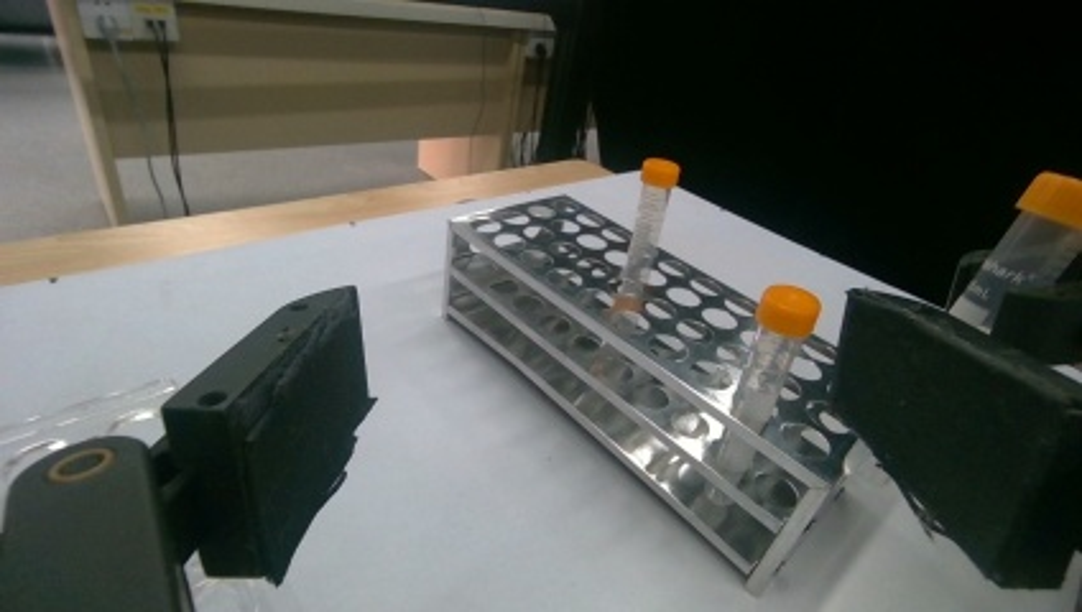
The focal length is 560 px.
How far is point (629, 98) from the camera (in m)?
1.471
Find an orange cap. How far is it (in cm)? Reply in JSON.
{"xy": [787, 312], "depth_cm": 19.8}
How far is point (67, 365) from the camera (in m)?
0.286
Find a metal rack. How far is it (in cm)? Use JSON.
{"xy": [646, 396], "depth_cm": 26.9}
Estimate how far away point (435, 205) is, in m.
0.563
